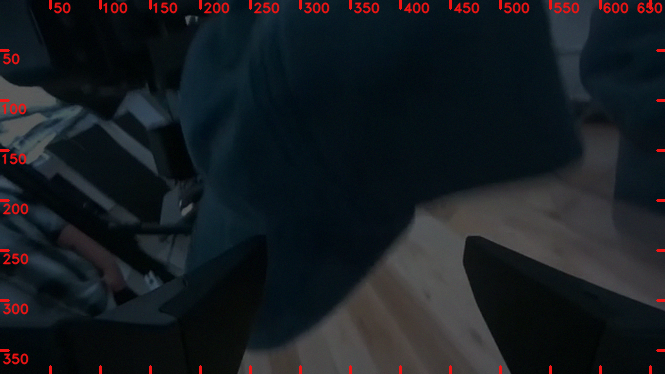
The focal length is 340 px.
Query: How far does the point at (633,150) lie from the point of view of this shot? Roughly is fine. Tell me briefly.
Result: Close to 27 cm.
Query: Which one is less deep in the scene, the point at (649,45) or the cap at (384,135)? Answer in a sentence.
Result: The cap at (384,135) sits closer.
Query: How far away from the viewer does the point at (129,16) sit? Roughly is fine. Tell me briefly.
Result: About 20 cm from the camera.
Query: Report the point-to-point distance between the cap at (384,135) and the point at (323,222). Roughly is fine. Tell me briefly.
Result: Around 3 cm.
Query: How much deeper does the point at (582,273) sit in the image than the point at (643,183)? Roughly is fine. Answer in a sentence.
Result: The point at (582,273) is farther by 5 cm.
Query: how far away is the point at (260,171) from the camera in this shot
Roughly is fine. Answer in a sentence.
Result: That's 10 cm.
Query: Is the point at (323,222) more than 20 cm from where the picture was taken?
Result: no
